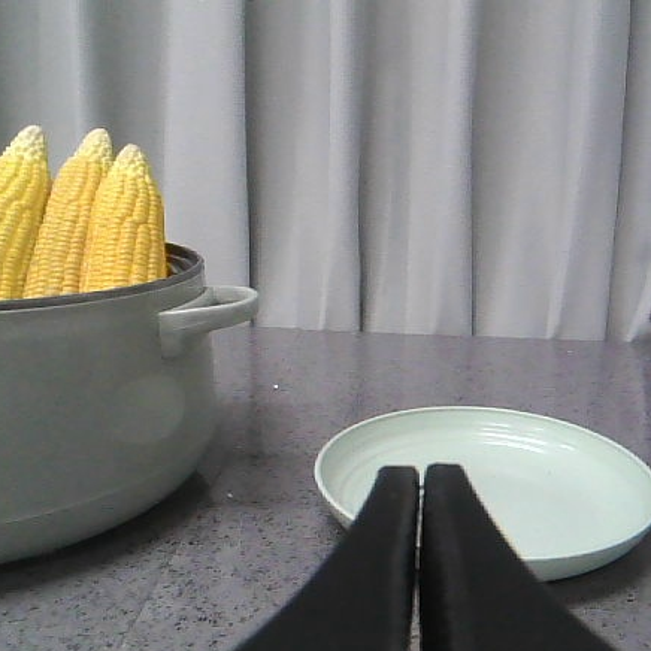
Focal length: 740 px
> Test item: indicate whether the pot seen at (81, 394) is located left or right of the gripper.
left
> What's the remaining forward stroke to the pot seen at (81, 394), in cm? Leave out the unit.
21.0
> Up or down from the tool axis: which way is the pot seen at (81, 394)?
down
